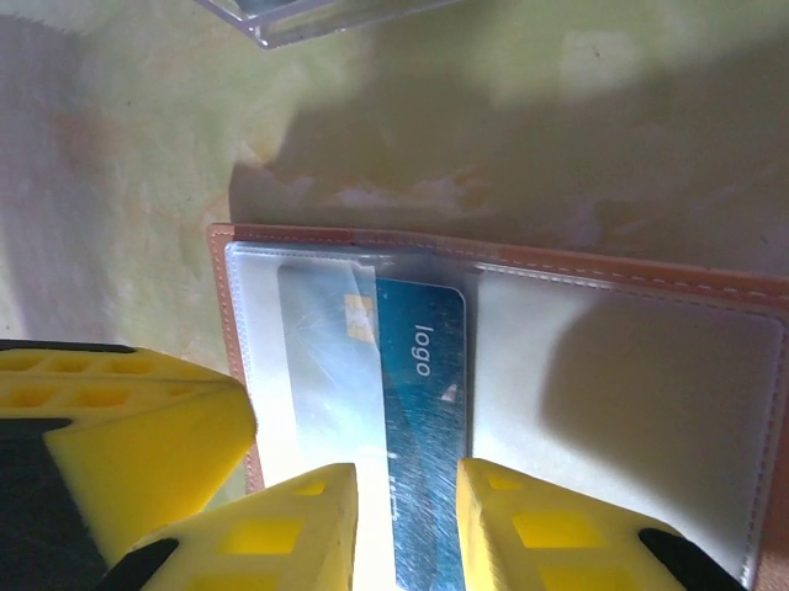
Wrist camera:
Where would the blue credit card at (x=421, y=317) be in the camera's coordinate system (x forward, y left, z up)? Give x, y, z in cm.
(10.1, -0.5, -0.4)
